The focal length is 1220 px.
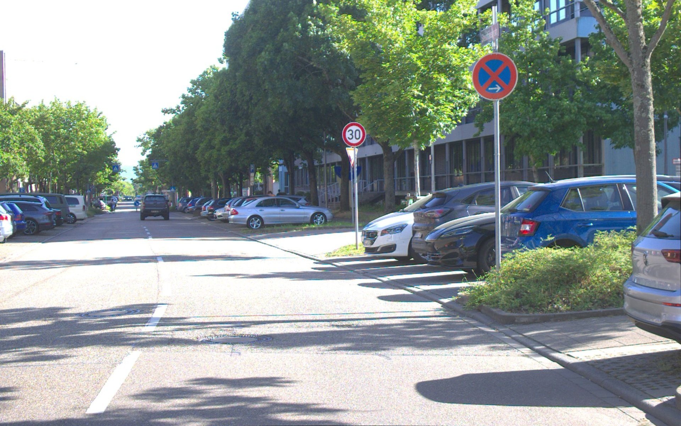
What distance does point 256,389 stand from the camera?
929cm

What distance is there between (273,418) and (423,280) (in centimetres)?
1232

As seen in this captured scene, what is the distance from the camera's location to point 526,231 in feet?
55.4

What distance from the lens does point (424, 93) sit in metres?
29.8

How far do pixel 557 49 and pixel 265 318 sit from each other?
114 ft

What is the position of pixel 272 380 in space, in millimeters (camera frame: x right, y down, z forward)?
(-530, 1376, 9805)

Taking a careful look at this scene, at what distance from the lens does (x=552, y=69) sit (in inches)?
1830

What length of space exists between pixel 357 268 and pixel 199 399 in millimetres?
16055

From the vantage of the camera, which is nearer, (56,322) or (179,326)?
(179,326)

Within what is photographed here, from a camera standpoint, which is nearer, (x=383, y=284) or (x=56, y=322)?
(x=56, y=322)

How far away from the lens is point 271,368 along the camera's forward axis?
1047 cm

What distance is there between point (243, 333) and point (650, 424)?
5717 mm

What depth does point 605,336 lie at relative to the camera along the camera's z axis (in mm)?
11978

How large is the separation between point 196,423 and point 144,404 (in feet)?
2.60

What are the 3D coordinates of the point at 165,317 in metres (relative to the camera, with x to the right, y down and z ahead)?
(-2.04, 1.28, 14.38)

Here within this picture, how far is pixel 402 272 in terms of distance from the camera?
2291 centimetres

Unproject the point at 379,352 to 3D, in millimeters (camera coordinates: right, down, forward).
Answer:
(391, 1358, 11581)

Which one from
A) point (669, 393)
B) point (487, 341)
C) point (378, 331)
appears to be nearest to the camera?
point (669, 393)

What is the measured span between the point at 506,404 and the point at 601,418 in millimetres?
713

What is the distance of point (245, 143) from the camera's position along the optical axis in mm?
75030

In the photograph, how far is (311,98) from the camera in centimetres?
4872

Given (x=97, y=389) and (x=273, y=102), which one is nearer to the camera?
(x=97, y=389)

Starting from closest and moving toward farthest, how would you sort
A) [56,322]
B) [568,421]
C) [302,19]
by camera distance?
[568,421]
[56,322]
[302,19]
